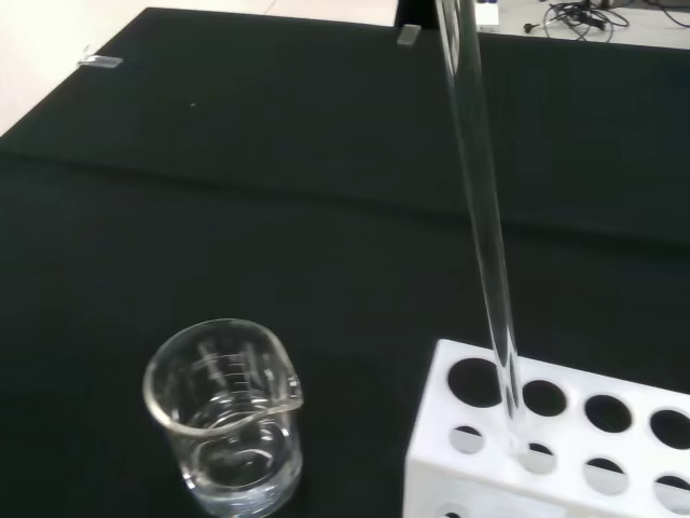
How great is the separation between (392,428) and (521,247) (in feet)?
0.628

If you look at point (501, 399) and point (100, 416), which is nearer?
point (501, 399)

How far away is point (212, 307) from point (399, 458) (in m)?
0.178

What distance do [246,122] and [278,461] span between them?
1.307 feet

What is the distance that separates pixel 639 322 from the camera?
0.457 meters

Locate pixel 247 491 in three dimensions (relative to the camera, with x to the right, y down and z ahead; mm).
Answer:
(-52, 120, 343)

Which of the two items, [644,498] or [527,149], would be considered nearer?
[644,498]

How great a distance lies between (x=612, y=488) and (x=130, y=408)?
0.933 feet

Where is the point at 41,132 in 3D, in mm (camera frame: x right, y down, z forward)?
(-302, -126, 656)

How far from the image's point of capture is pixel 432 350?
0.444 meters

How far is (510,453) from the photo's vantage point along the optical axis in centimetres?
29.0

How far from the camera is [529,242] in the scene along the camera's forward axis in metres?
0.517

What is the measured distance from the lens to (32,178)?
600mm

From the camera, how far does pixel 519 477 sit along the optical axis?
28.2 cm

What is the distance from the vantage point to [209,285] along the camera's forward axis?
495 mm

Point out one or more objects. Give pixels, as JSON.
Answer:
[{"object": "glass rod", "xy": [481, 215]}]

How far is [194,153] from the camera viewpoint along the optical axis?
2.034 feet

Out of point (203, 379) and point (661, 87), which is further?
point (661, 87)
